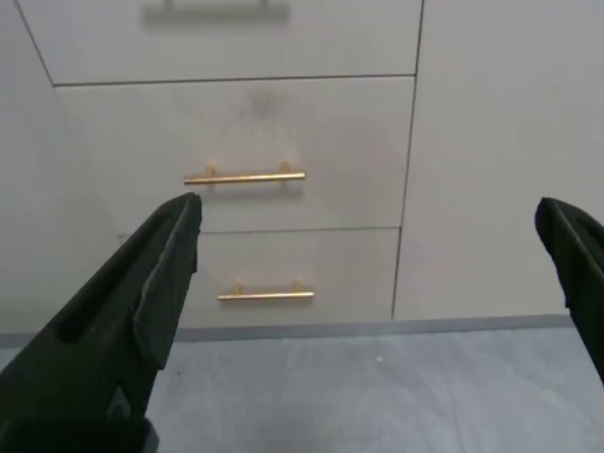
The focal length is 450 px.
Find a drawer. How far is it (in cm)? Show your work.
Location: (320, 24)
Endpoints: (30, 28), (417, 28)
Size in the image = 417 - 30 = 387 px
True size ≈ 38.7 cm
Depth = focal length * true size / size in the image = 450 * 38.7 / 387 = 45.0 cm
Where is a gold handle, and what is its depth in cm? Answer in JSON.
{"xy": [287, 175], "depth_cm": 54.7}
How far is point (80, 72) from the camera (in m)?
0.476
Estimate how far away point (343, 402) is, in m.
0.769
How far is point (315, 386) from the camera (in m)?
0.789
